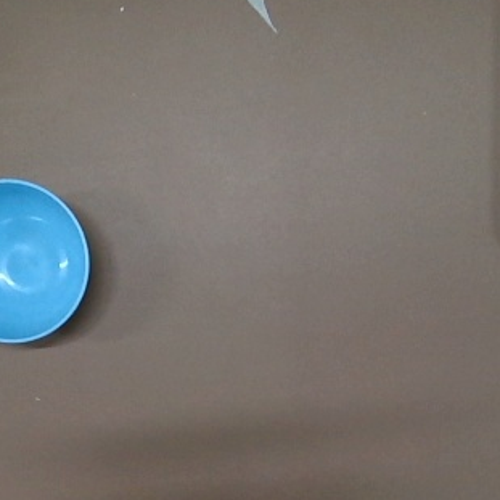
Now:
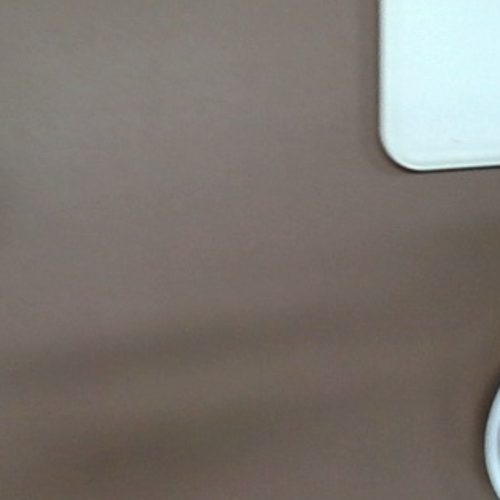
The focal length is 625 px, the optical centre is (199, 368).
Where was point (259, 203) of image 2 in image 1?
[395, 282]
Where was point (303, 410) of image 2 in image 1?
[430, 477]
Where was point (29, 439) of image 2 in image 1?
[171, 487]
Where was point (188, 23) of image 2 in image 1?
[338, 127]
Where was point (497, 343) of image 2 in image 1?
out of view
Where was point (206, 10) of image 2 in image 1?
[354, 116]
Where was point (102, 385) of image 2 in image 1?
[241, 441]
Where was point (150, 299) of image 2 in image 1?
[290, 365]
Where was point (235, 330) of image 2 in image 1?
[367, 397]
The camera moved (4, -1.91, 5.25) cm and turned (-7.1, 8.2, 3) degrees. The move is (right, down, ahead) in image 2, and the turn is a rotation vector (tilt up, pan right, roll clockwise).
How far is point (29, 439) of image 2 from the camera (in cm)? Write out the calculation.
Match in image 1: (171, 487)
Lens distortion: small
Corrected for the turn = (171, 487) rotated by (7.1, -8.2, -3) degrees = (86, 413)
Parallax in x = 86 − 29 = 57 px
Pixels from centre = 86 − 199 = -113 px
Depth = (focal length × move right − pixels from centre × move ahead) / parallax = (625 × 4 − (-113) × 5.25) / 57 = (2500 − (-593.25)) / 57 = 3093.25 / 57 = 54.3 cm
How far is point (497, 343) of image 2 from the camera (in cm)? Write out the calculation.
Match in image 1: out of view, so can't triangulate
Depth ≈ 55.8 cm
